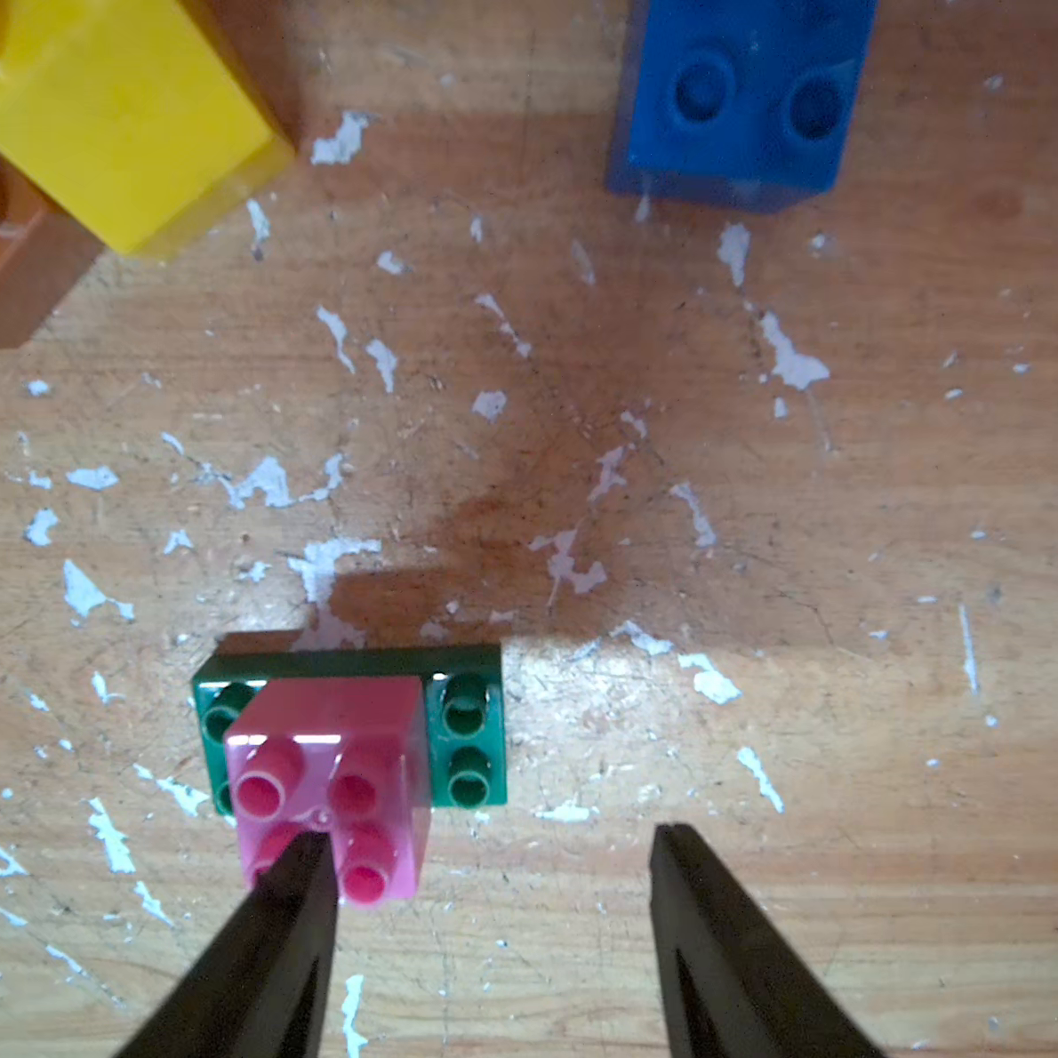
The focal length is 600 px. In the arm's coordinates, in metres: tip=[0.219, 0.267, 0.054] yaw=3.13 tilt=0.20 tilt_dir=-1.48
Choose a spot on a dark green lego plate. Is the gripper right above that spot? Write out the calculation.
Dark green lego plate: pixel (460, 676)
Spot straight below the gripper: (499, 747)
Offset right in the picture ≈ -0.007 m
Offset up in the picture ≈ 0.014 m
Picture right, in the arm's axes = (cos(yaw), sin(yaw)) = (cos(3.13), sin(3.13)) = (-1.000, 0.012)
Picture up, in the arm's axes = (-sin(yaw), cos(yaw)) = (-0.012, -1.000)
Move = offset right · picture right + offset up · picture up = -0.007 · (-1.000, 0.012) + 0.014 · (-0.012, -1.000) = (0.007, -0.014) m
Target = tip + move = (0.219, 0.267) + (0.007, -0.014) = (0.226, 0.253) m
Distance to move = √(0.007² + (-0.014)²) = 0.016 m
Lined up (within 0.02 m)? 0.016 < 0.02, so yes
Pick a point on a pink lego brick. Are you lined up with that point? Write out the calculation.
Pink lego brick: pixel (330, 739)
Spot straight below the gripper: (499, 747)
Offset right in the picture ≈ -0.028 m
Offset up in the picture ≈ 0.013 m
Picture right, in the arm's axes = (cos(yaw), sin(yaw)) = (cos(3.13), sin(3.13)) = (-1.000, 0.012)
Picture up, in the arm's axes = (-sin(yaw), cos(yaw)) = (-0.012, -1.000)
Move = offset right · picture right + offset up · picture up = -0.028 · (-1.000, 0.012) + 0.013 · (-0.012, -1.000) = (0.028, -0.013) m
Target = tip + move = (0.219, 0.267) + (0.028, -0.013) = (0.247, 0.254) m
Distance to move = √(0.028² + (-0.013)²) = 0.031 m
Lined up (within 0.02 m)? 0.031 ≥ 0.02, so no
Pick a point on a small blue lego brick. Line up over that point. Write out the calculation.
Small blue lego brick: pixel (739, 79)
Spot straight below the gripper: (499, 747)
Offset right in the picture ≈ 0.035 m
Offset up in the picture ≈ 0.109 m
Picture right, in the arm's axes = (cos(yaw), sin(yaw)) = (cos(3.13), sin(3.13)) = (-1.000, 0.012)
Picture up, in the arm's axes = (-sin(yaw), cos(yaw)) = (-0.012, -1.000)
Move = offset right · picture right + offset up · picture up = 0.035 · (-1.000, 0.012) + 0.109 · (-0.012, -1.000) = (-0.036, -0.109) m
Target = tip + move = (0.219, 0.267) + (-0.036, -0.109) = (0.183, 0.158) m
Distance to move = √((-0.036)² + (-0.109)²) = 0.115 m
Already lined up (within 0.02 m)? 0.115 ≥ 0.02, so no
